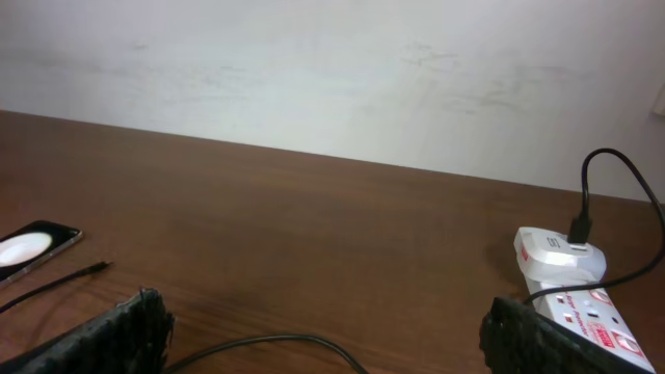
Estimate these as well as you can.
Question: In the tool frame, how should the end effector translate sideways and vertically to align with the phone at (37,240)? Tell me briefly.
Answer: The gripper should go 336 millimeters left and 145 millimeters down.

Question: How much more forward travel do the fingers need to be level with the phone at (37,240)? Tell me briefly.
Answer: About 248 millimeters, forward only.

